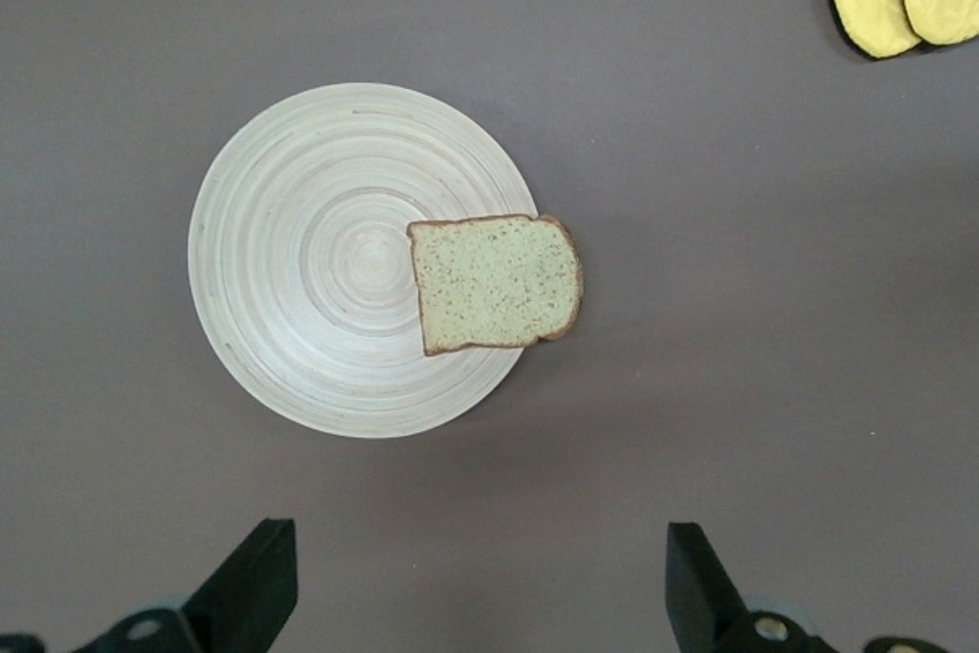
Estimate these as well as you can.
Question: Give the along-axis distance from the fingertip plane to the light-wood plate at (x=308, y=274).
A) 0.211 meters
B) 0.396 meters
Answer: B

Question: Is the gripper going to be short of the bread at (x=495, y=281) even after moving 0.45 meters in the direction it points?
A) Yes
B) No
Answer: B

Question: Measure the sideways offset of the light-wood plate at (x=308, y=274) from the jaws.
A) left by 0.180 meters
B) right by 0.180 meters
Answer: A

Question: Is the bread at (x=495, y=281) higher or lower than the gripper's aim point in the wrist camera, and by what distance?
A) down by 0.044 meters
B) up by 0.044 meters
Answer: B

